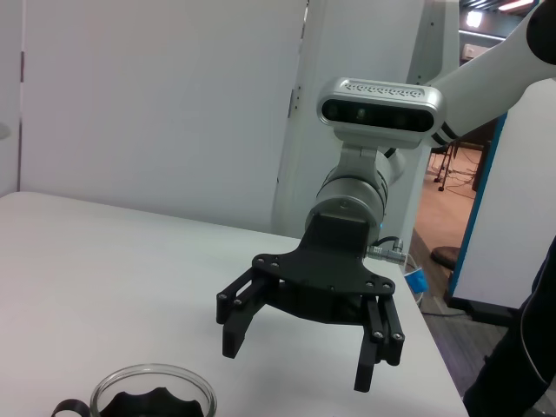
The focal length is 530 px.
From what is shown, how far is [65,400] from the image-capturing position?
1.168ft

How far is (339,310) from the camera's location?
1.036 ft

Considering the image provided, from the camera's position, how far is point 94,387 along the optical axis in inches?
15.78

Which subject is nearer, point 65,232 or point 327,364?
point 327,364

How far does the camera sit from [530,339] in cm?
113.2

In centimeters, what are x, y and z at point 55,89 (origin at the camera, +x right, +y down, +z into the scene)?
(-31.6, -17.8, 77.9)

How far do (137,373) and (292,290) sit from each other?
0.17 m

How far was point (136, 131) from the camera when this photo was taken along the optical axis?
79.6 centimetres

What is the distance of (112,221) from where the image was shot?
2.449 feet

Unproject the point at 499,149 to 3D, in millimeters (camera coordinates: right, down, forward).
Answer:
(685, -187, 1611)

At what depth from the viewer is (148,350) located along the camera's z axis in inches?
17.99

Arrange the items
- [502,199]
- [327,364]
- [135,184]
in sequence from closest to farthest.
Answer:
[327,364] < [135,184] < [502,199]

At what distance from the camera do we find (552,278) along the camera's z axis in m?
1.08

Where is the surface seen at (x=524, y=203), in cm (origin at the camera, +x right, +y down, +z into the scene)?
(78.8, -2.5, 166.9)

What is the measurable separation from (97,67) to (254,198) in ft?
0.98

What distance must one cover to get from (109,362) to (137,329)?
56mm

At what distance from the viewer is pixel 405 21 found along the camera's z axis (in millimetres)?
780

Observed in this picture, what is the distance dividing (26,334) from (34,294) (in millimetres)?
75

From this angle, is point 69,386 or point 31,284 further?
point 31,284

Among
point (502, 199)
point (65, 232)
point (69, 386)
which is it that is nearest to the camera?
point (69, 386)

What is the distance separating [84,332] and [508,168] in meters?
1.48

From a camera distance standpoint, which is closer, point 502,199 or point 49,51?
point 49,51

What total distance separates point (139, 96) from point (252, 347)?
45.1 centimetres
